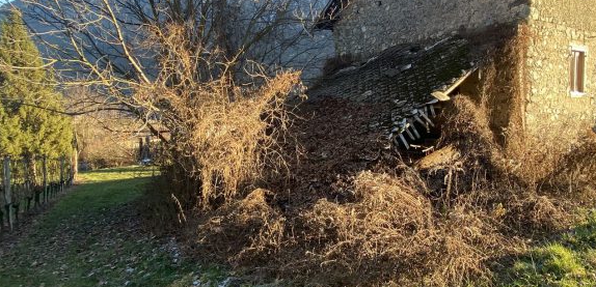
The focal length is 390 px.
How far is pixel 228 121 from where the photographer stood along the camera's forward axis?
7272 mm

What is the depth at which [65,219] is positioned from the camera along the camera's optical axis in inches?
451

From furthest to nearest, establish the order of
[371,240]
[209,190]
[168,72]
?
[168,72] > [209,190] > [371,240]

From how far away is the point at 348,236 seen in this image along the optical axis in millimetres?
4887

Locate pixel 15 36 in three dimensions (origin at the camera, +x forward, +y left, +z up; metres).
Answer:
(19.45, 12.72, 4.92)

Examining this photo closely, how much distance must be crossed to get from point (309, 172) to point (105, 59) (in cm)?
591

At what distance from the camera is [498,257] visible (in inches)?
188

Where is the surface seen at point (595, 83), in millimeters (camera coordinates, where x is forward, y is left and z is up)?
(9472, -7843, 1573)

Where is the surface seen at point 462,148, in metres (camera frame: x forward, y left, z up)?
(6.79, -2.96, -0.10)

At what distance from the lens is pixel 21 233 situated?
10056 mm

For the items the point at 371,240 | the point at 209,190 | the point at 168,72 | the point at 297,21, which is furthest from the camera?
the point at 297,21

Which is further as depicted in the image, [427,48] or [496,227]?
[427,48]

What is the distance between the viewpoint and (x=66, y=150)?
75.9 ft

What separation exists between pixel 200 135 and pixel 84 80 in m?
3.23

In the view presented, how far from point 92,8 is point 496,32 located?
9.19 metres

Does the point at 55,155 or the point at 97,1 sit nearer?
the point at 97,1

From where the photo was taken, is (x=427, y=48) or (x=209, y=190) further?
(x=427, y=48)

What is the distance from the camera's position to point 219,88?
801cm

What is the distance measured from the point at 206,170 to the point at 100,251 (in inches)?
110

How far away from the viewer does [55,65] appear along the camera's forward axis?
1029 centimetres

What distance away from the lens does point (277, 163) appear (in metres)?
7.54

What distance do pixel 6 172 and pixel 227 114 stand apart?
7.05 metres

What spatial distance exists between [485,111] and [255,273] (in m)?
5.32
